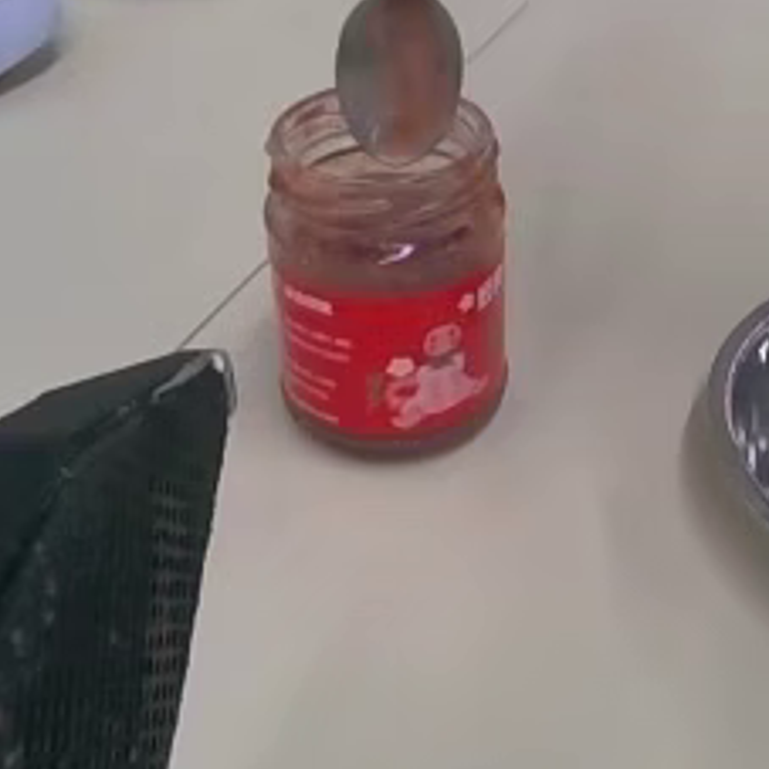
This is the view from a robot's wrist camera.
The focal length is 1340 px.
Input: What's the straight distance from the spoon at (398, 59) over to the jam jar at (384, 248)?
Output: ~4.1 cm.
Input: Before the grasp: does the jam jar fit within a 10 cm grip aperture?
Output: Yes.
